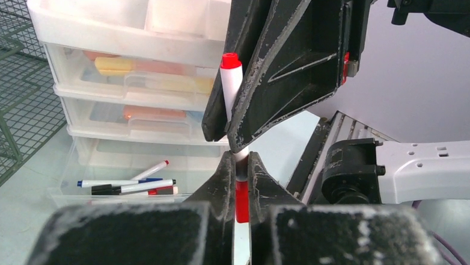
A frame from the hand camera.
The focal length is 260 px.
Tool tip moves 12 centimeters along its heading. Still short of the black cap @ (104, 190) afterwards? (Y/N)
N
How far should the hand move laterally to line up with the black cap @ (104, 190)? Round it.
It's 0.18 meters to the left.
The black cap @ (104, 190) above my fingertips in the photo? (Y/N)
N.
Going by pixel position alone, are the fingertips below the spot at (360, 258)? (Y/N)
N.
